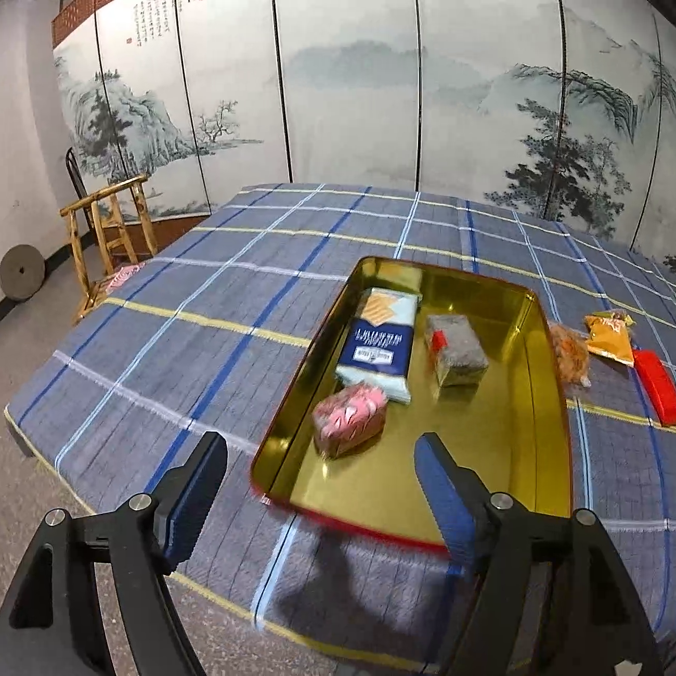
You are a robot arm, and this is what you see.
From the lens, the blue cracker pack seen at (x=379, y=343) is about 253 mm away.
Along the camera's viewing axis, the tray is 208 mm out.
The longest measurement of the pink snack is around 52 mm.
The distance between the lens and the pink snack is 190 mm.
